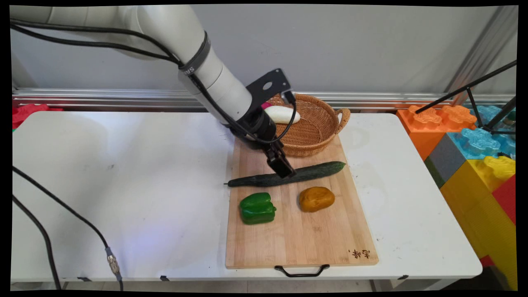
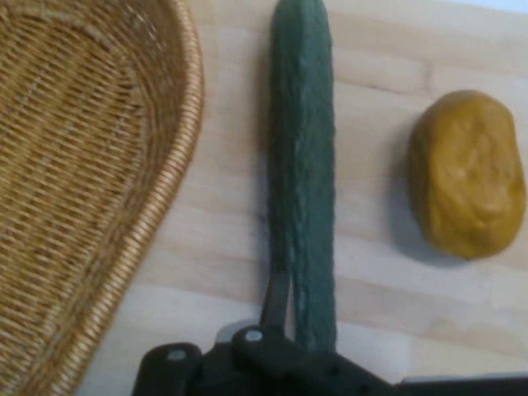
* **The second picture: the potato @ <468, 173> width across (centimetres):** 6.1
